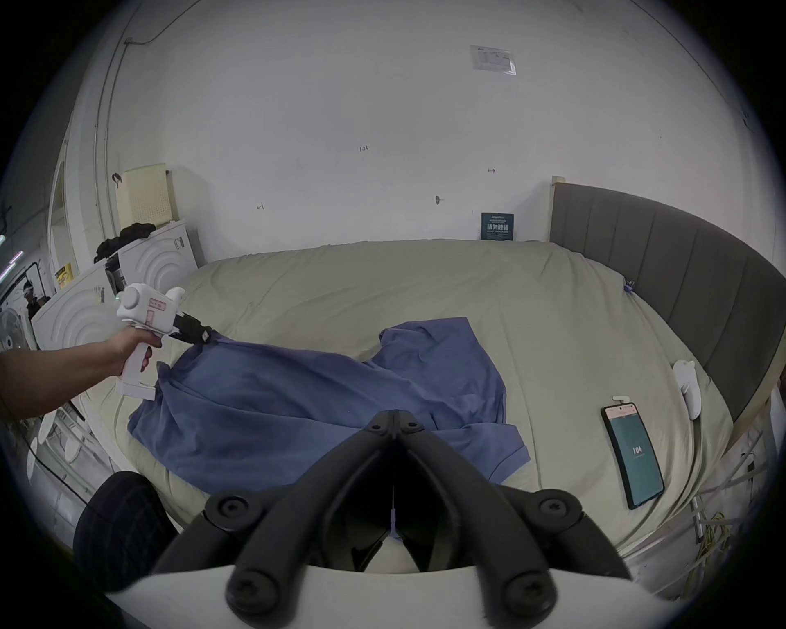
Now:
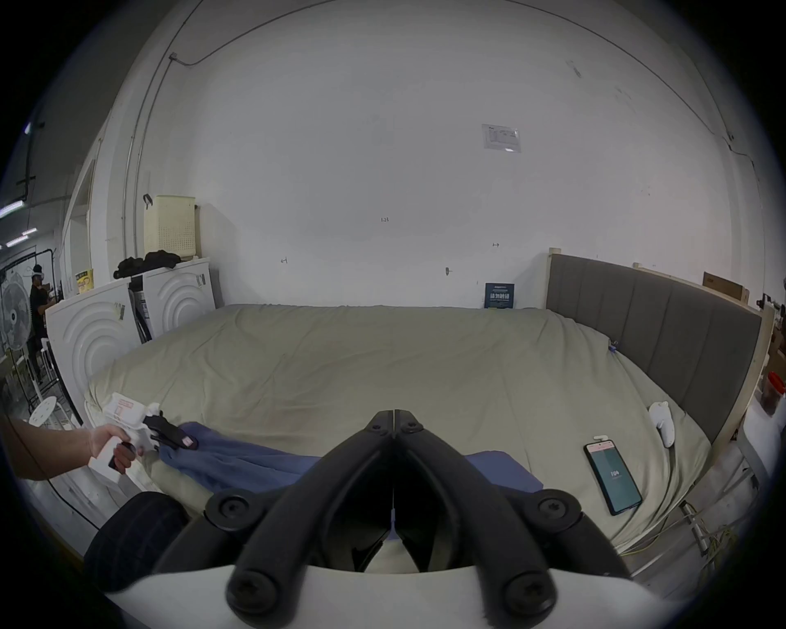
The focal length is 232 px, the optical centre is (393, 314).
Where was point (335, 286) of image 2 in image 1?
[315, 226]
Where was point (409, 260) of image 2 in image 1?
[394, 190]
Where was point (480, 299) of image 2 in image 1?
[476, 230]
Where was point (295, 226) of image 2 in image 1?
[268, 169]
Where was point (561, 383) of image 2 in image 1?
[571, 324]
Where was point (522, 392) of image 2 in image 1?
[525, 333]
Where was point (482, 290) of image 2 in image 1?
[477, 220]
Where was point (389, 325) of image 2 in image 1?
[371, 260]
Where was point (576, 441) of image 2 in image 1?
[592, 401]
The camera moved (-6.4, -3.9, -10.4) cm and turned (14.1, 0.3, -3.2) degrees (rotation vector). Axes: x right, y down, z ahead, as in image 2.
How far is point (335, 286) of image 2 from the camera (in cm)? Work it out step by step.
Match in image 1: (315, 226)
Lens distortion: too large to triangulate
Depth: about 134.2 cm
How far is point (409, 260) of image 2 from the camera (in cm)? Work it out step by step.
Match in image 1: (394, 190)
Lens distortion: too large to triangulate
Depth: about 125.3 cm
